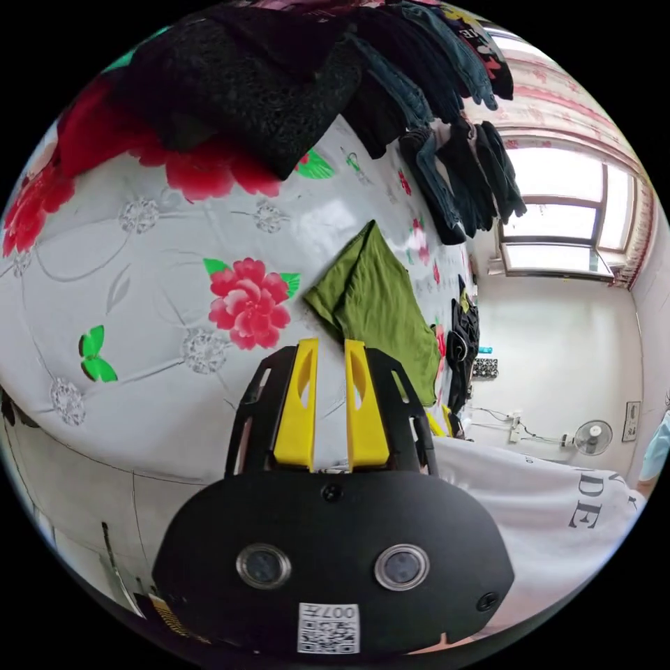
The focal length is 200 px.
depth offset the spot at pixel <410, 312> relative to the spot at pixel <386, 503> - 13.2in.
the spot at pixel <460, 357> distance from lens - 28.5in.
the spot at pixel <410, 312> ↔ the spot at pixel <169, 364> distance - 15.2in.
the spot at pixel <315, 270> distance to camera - 8.3in.
